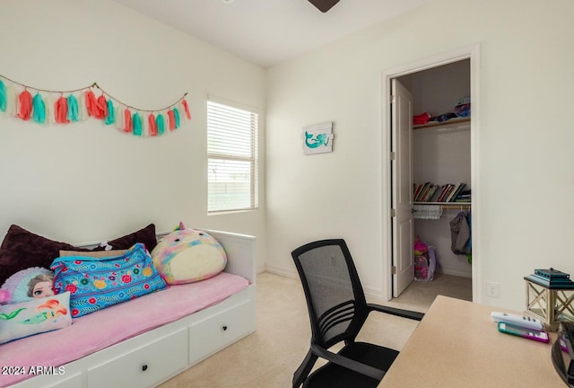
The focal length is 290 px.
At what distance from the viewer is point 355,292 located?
134 cm

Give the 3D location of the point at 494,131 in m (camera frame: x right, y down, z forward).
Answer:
(1.67, -0.50, 2.29)

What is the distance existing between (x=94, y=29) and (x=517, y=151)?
3.53 metres

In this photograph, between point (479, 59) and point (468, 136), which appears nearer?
point (479, 59)

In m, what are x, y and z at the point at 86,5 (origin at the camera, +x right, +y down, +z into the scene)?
(-1.63, -1.52, 2.31)

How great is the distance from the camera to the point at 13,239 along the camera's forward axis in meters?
1.84

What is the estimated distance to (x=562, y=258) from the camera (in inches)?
80.8

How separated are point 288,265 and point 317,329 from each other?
2645 millimetres

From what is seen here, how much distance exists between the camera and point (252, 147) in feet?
12.5

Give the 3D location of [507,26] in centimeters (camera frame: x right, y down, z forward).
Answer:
(172, -131, 223)

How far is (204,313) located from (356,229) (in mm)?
1816

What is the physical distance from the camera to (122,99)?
8.32 ft

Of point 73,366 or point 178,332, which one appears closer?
point 73,366

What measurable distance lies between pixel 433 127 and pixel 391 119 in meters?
1.24

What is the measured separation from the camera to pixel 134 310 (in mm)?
1727

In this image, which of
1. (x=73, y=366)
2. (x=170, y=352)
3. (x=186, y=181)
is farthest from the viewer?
(x=186, y=181)

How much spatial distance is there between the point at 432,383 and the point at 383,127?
8.19ft

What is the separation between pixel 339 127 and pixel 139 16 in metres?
2.22

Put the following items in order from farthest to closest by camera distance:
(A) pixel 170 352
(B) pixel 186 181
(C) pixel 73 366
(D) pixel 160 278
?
(B) pixel 186 181, (D) pixel 160 278, (A) pixel 170 352, (C) pixel 73 366

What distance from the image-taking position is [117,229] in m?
2.50

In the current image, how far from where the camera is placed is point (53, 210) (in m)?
2.16

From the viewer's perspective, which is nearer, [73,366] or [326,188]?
[73,366]

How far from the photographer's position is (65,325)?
1.52 metres
